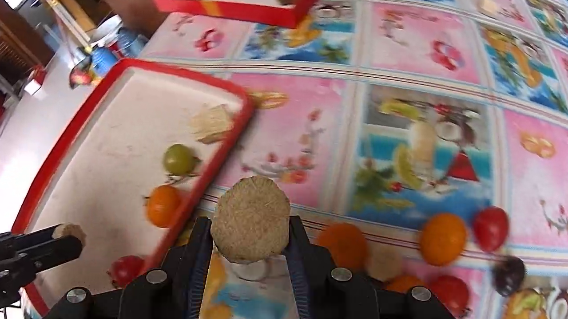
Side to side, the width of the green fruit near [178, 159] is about 1.1 in.
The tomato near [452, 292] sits 4.5 in from the camera.
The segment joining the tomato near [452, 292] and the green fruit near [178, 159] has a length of 9.1 in.
